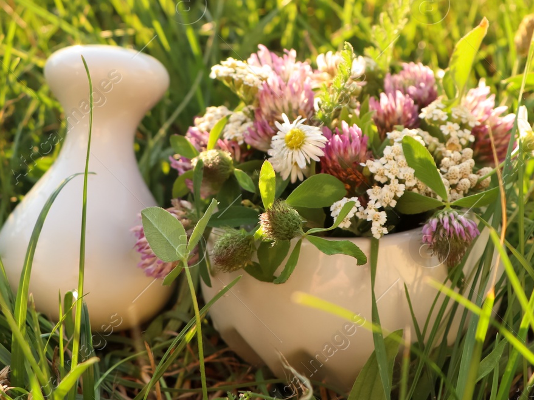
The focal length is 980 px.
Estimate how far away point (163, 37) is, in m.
0.49
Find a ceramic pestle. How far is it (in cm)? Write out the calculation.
Position in the image: (104, 191)
Endpoints: (93, 329), (106, 45)
Span in the image = sqrt((106 - 93)**2 + (329 - 45)**2) = 284 px
True span ~ 10.8 cm
Distance = focal length * true span / span in the image = 980 * 10.8 / 284 = 37.3 cm
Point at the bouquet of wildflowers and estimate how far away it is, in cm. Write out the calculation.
Position in the image: (334, 161)
Endpoints: (145, 213), (524, 117)
Span in the image = sqrt((524 - 145)**2 + (213 - 117)**2) = 391 px
True span ~ 13.8 cm
Distance = focal length * true span / span in the image = 980 * 13.8 / 391 = 34.6 cm
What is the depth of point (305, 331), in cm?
33.6
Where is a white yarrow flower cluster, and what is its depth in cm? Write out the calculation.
Position in the image: (391, 178)
Endpoints: (372, 234), (410, 129)
Span in the image = sqrt((410 - 372)**2 + (234 - 129)**2) = 112 px
True span ~ 3.8 cm
Distance = focal length * true span / span in the image = 980 * 3.8 / 112 = 33.2 cm
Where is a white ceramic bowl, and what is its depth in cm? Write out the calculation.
Position in the image: (346, 288)
Endpoints: (223, 338), (500, 265)
Span in the image = sqrt((500 - 223)**2 + (338 - 265)**2) = 286 px
True span ~ 9.8 cm
Distance = focal length * true span / span in the image = 980 * 9.8 / 286 = 33.6 cm
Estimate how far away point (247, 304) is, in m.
0.34
